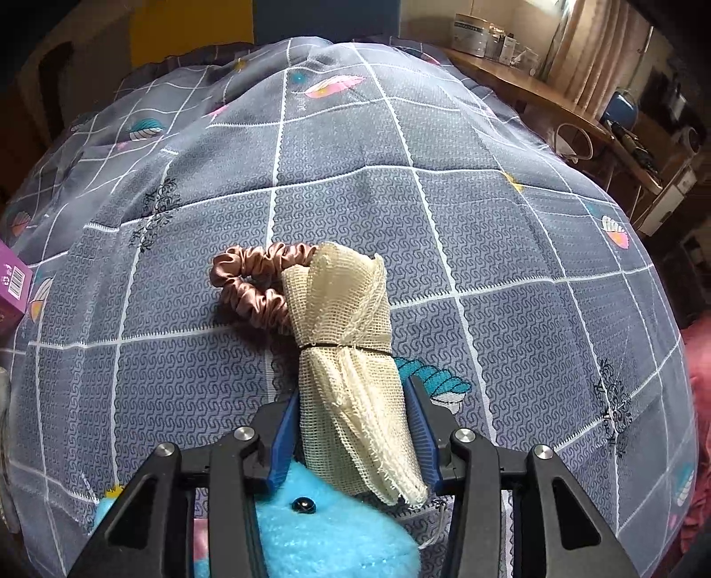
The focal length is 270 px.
Please give distance of point column 220, row 152 from point column 128, row 218.
(1) 26 cm
(2) 16 cm
(3) 10 cm
(4) 6 cm
3

checking depth order, point column 426, row 480 or point column 128, row 218 nearer the camera?
(1) point column 128, row 218
(2) point column 426, row 480
2

Along the viewing direction, how far away is point column 405, row 375?
(1) 3 cm
(2) 26 cm
(3) 13 cm
(4) 6 cm
3

